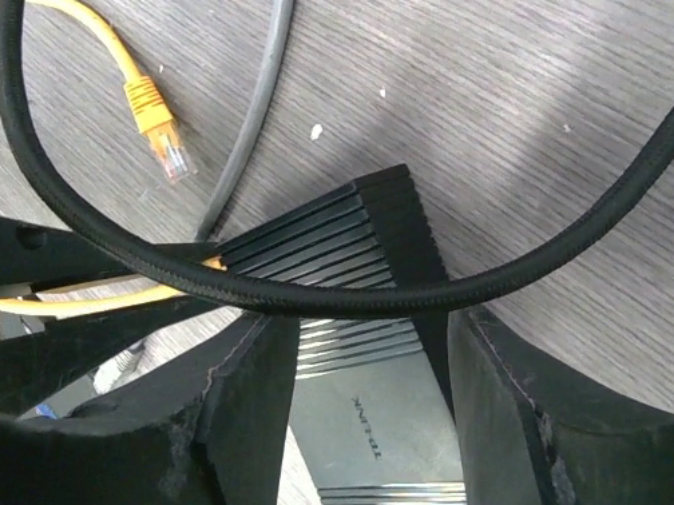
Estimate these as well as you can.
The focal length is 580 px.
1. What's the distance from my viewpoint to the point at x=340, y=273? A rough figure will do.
Around 16cm
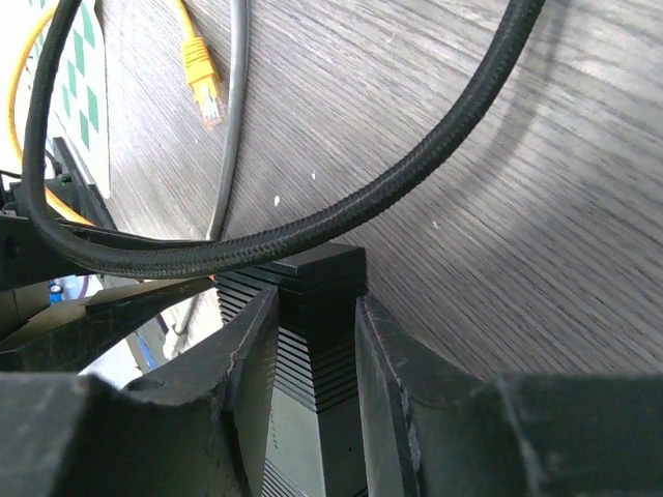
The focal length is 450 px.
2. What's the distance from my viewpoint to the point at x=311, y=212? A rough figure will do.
Around 17cm
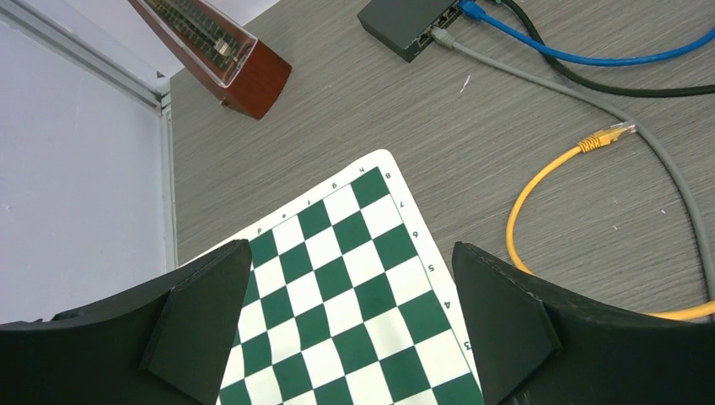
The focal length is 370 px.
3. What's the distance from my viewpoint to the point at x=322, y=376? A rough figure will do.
Around 35cm
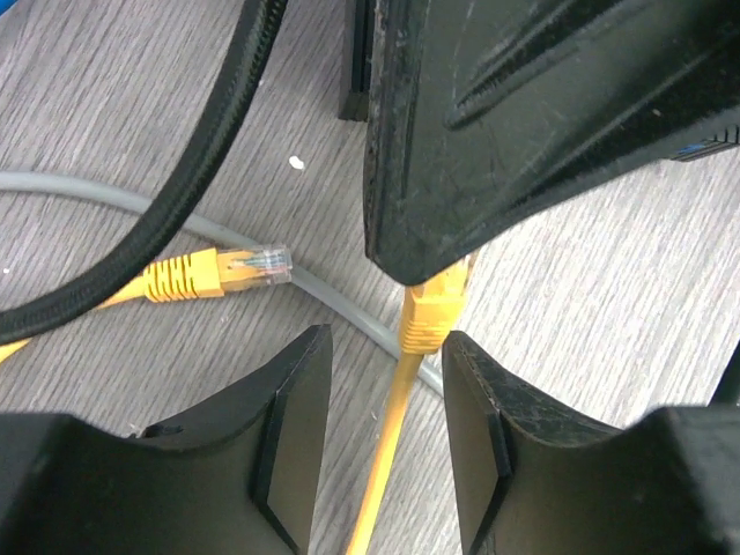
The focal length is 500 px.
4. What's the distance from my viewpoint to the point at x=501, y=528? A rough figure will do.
Around 7cm
